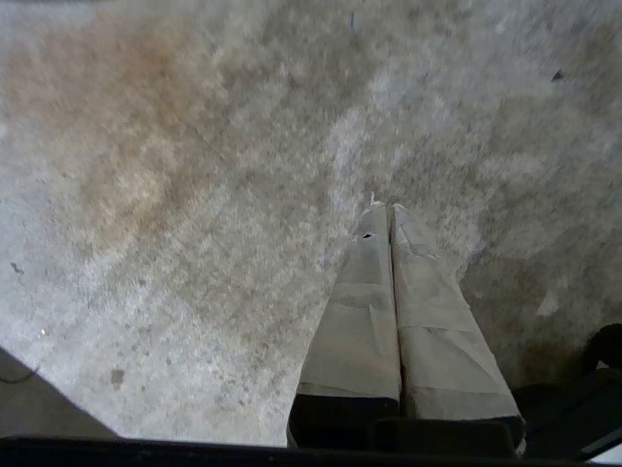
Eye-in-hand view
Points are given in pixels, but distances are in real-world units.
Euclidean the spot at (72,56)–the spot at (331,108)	31 centimeters
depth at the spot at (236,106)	50 centimeters
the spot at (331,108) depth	49 centimeters
